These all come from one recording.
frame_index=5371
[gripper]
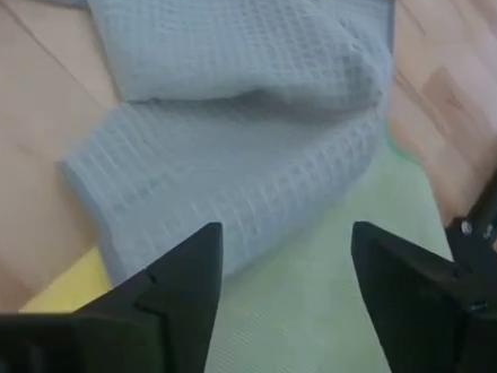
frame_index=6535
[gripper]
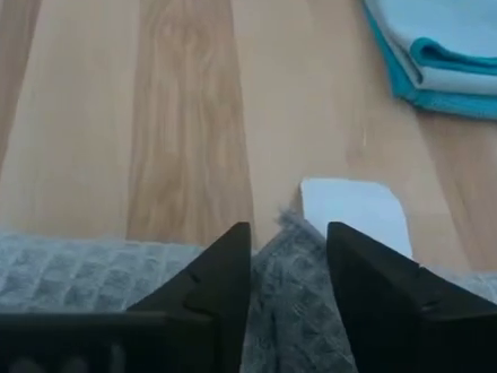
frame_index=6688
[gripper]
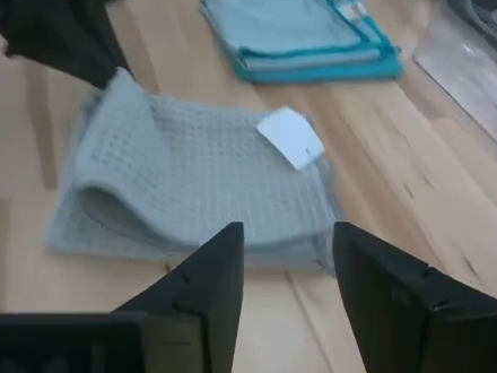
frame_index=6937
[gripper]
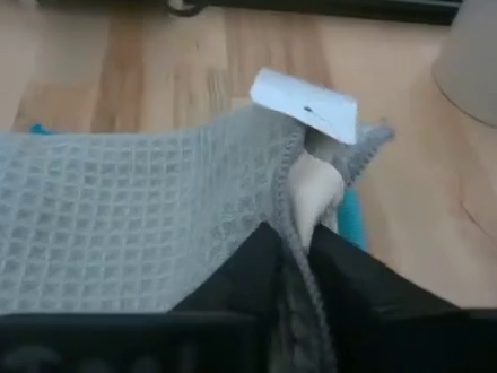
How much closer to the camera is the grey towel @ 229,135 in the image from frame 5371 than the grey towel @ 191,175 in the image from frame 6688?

4 centimetres

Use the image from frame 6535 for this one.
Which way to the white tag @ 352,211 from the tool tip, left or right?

Right

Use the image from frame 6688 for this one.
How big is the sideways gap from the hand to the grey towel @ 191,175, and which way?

6 centimetres left

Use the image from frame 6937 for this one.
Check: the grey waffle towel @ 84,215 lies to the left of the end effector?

Yes

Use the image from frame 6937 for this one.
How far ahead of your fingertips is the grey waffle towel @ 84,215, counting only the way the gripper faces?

6 centimetres

